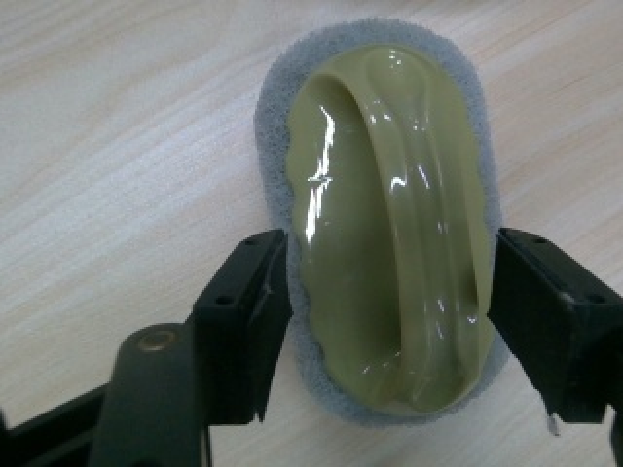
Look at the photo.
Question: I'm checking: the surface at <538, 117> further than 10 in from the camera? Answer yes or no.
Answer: no

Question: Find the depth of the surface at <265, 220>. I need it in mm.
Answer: 158 mm

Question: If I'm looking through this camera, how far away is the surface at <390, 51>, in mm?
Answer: 94 mm

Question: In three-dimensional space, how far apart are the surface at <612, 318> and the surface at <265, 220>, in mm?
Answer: 115 mm

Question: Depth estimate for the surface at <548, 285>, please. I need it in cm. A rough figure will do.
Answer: 7 cm

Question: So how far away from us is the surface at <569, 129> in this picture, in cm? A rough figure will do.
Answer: 16 cm

